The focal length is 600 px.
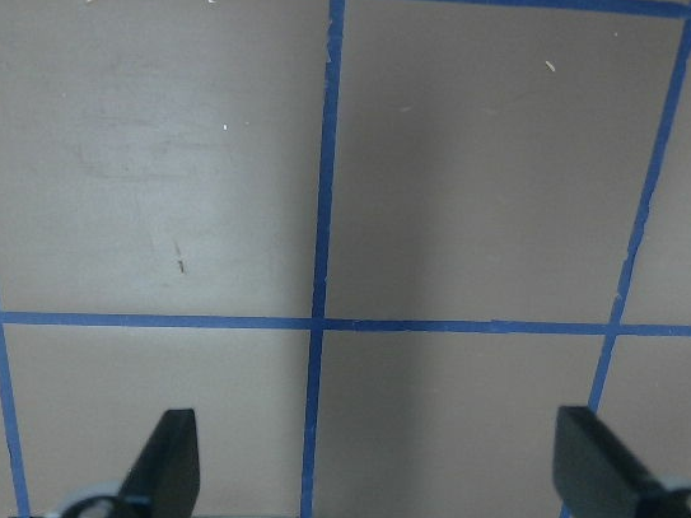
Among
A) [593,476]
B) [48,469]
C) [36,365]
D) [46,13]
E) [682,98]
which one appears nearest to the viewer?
[593,476]

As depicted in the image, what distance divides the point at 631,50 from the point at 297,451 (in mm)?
398

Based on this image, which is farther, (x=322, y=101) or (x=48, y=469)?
(x=48, y=469)

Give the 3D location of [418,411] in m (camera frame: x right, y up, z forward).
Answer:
(0.061, -0.129, 0.501)

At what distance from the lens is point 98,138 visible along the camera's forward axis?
0.40 meters

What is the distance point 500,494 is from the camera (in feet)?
1.77

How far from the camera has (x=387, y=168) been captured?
1.399 feet

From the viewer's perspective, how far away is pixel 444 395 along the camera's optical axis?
49.8cm

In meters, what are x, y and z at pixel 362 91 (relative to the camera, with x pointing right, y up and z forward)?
(0.011, 0.114, 0.406)

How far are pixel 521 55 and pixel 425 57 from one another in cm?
6.5

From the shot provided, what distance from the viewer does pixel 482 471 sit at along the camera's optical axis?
0.53 metres

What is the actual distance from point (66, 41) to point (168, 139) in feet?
0.28

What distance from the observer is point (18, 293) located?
17.07 inches

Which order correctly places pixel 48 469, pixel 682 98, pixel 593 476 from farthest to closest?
pixel 48 469
pixel 682 98
pixel 593 476

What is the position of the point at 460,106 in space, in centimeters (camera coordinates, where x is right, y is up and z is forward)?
(7.9, 10.5, 41.6)

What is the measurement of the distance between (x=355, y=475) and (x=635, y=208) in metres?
0.32

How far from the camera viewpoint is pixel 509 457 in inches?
20.74

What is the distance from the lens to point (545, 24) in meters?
0.40

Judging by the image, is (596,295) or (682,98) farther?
(596,295)

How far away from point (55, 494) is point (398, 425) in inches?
11.82

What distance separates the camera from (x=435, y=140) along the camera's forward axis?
1.386 feet

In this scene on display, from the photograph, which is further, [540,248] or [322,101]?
[540,248]

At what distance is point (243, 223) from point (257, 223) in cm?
1.0
